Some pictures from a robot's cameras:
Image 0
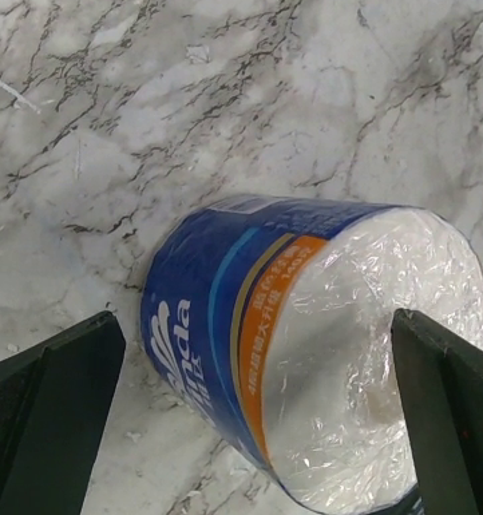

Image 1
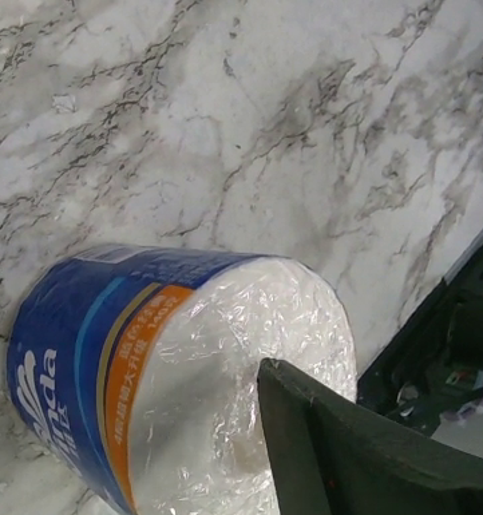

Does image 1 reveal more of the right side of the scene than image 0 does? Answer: Yes
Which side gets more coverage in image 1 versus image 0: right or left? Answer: Right
